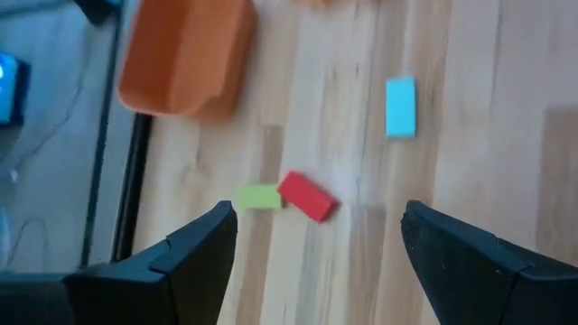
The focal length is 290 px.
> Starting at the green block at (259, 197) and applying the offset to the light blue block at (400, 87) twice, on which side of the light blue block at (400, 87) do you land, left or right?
right
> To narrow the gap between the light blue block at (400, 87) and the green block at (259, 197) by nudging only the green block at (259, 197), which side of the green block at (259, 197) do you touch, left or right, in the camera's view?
left
